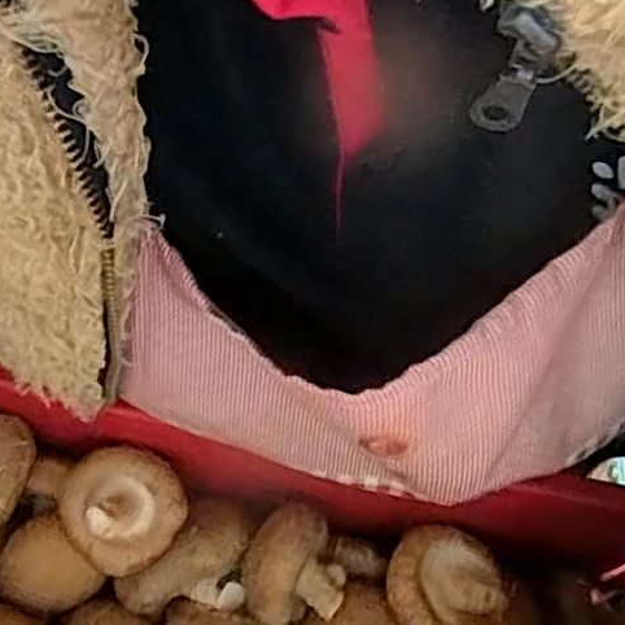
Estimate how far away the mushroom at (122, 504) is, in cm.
32.8
